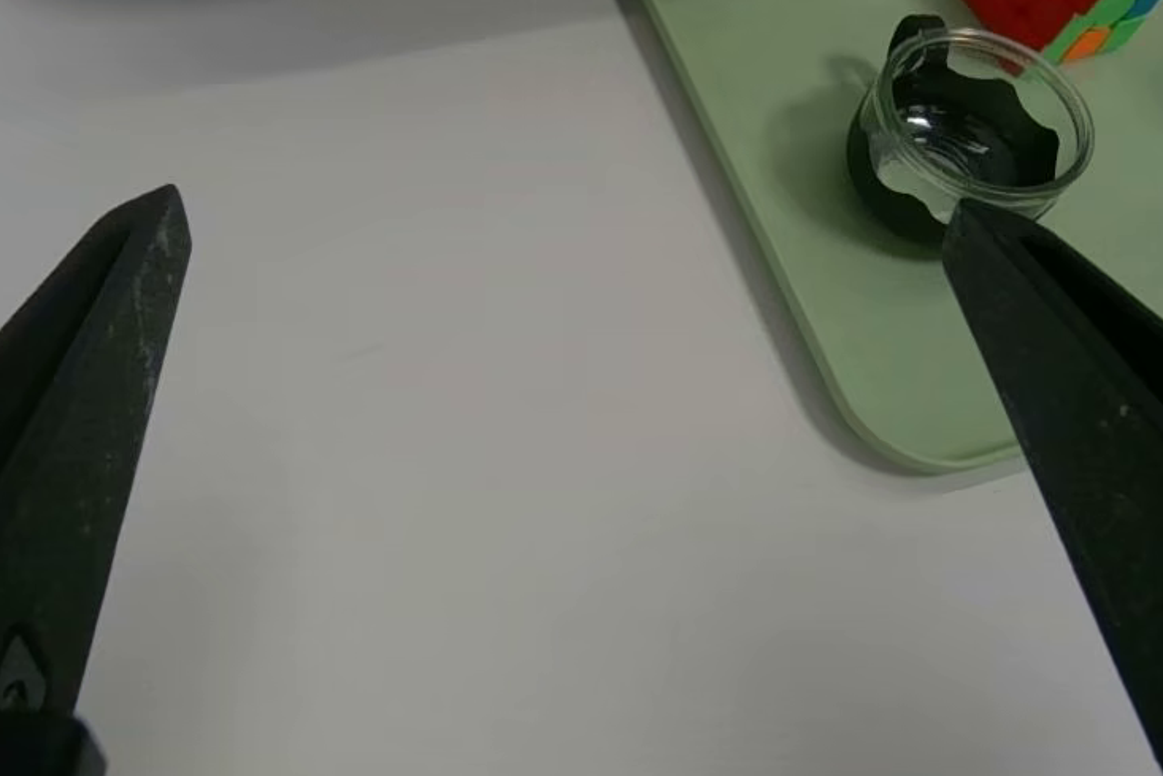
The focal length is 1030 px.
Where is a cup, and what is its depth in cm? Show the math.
Pixel: (974, 119)
Opposite edges: (920, 243), (1018, 42)
Span in pixels = √((1018 − 920)² + (243 − 42)²) = 224 px
Actual span ≈ 8.4 cm
Depth = focal length × actual span / span in pixels = 1030 × 8.4 / 224 = 38.6 cm
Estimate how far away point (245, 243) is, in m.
0.366
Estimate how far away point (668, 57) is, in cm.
42.1
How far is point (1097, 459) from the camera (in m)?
0.094
